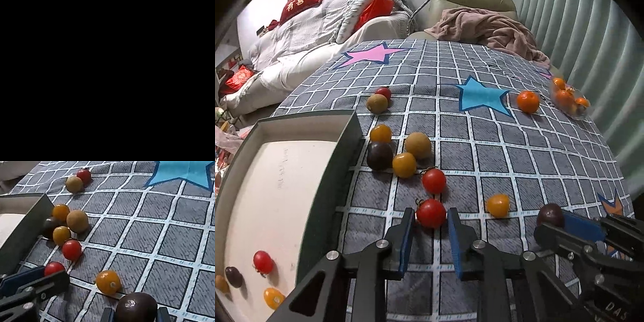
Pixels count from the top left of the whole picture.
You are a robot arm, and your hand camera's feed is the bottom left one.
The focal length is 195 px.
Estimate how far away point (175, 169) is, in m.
0.23
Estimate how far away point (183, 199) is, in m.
0.20
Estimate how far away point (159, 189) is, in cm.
22.0
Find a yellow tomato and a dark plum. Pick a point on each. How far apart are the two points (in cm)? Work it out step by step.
Yellow tomato: pixel (108, 282), depth: about 15.3 cm
Dark plum: pixel (136, 314), depth: about 11.2 cm
Difference in the image plane: about 2.6 cm
Depth difference = 15.3 - 11.2 = 4.1 cm
Distance = sqrt(difference in the image plane^2 + depth difference^2) = sqrt(2.6^2 + 4.1^2) = 4.9 cm
